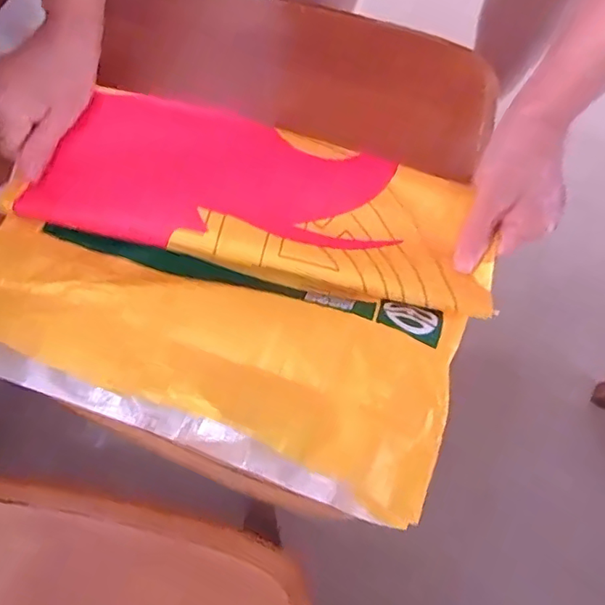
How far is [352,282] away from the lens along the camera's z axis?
0.396 m

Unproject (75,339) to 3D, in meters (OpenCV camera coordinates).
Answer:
(-0.152, 0.025, 0.346)

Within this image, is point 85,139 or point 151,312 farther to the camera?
point 85,139

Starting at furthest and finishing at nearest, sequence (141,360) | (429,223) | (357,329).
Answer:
(429,223) → (357,329) → (141,360)

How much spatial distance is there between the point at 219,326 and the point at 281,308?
46 mm

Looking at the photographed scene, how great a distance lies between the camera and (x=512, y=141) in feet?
1.270

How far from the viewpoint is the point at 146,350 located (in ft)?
1.115

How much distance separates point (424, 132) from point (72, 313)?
13.27 inches

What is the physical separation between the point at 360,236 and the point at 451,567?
36.11 inches

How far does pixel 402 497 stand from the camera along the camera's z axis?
1.100 feet

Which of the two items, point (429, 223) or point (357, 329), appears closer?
point (357, 329)

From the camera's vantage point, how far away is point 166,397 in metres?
0.329

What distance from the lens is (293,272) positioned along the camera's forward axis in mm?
396

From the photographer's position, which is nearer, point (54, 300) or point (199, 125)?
point (54, 300)

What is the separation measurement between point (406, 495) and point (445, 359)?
9.6 centimetres

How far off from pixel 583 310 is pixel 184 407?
1.055 m

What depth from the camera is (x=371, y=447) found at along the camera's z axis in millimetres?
340

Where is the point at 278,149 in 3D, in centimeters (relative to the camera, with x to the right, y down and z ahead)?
(-2.2, -13.3, 45.8)

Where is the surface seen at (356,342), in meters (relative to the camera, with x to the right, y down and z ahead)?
(0.036, 0.026, 0.372)

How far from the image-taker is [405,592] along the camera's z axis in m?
1.088

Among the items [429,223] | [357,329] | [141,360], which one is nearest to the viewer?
[141,360]

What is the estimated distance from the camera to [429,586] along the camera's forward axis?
3.545 feet

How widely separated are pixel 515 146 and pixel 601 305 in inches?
35.15
